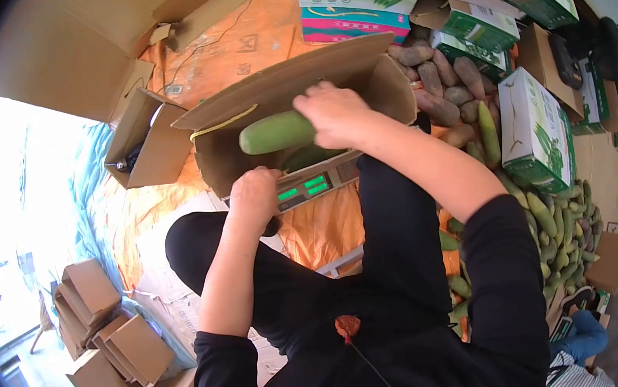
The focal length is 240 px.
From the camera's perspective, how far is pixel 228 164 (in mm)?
472

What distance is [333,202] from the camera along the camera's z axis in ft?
2.40

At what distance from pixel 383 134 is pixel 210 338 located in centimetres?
33.7

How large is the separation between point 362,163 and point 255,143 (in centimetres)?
16.5

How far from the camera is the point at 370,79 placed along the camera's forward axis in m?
0.46

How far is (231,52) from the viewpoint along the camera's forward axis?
0.74m

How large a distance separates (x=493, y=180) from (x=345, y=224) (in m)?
0.55

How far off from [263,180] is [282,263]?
7.80 inches

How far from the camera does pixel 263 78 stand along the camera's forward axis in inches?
11.70

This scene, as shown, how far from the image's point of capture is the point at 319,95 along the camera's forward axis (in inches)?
12.33

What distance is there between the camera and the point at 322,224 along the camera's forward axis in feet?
2.41

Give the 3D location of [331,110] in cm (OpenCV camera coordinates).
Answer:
(2.8, -10.6, 29.3)

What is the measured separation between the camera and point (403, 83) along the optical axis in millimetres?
354

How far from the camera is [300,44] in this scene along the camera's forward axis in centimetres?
72.8

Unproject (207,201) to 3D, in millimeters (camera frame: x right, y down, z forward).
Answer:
(-365, 27, 800)

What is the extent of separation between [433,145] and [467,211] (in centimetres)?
7.9

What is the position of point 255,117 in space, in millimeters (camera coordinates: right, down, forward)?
(-102, -143, 427)
